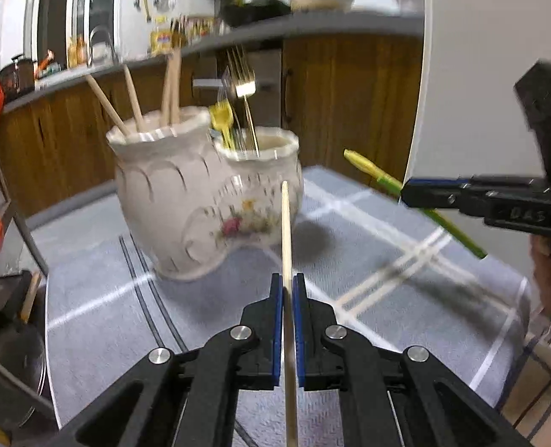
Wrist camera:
Q1. Do you have the ceramic holder in sight? (Y/N)
A1. Y

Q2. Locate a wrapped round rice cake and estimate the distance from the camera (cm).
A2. I don't see any wrapped round rice cake in this image.

